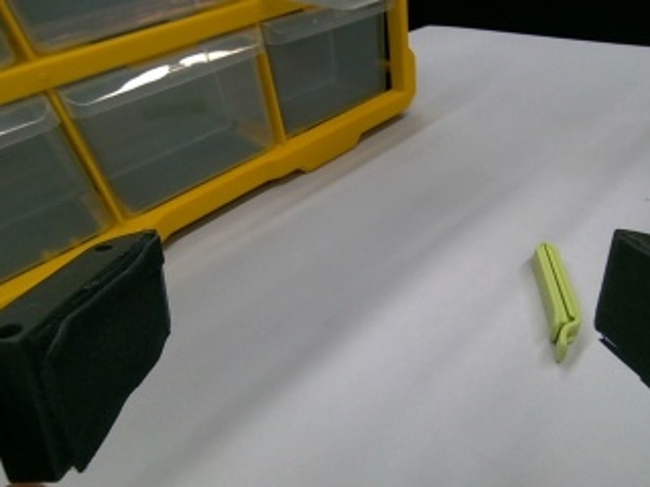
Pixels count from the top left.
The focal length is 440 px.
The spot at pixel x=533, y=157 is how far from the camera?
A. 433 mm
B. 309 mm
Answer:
B
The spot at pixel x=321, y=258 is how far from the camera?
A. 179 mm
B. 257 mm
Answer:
B
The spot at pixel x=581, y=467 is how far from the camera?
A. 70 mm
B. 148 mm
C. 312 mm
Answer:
B
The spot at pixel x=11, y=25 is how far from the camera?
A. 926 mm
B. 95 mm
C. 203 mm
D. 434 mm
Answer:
C
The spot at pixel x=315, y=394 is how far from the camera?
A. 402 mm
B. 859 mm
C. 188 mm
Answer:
C
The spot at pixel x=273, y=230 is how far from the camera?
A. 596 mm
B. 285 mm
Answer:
B
